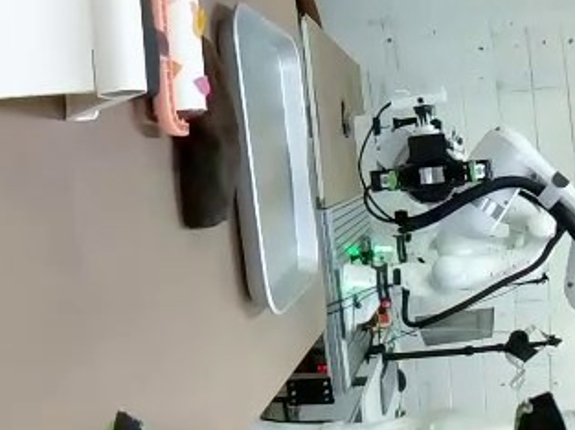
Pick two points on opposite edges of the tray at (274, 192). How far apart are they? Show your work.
Actual span ≈ 37.0 cm
Edge pixels: (257, 12), (288, 308)
Apparent span = √((288 − 257)² + (308 − 12)²) = 298 px
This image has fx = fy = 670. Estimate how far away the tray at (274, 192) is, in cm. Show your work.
Depth = focal length × actual span / apparent span = 670 × 37.0 / 298 = 83.2 cm
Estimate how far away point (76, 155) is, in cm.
42.3
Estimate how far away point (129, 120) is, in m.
0.50
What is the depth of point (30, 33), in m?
0.31
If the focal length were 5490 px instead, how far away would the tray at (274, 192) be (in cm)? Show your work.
Depth = focal length × actual span / apparent span = 5490 × 37.0 / 298 = 681.6 cm
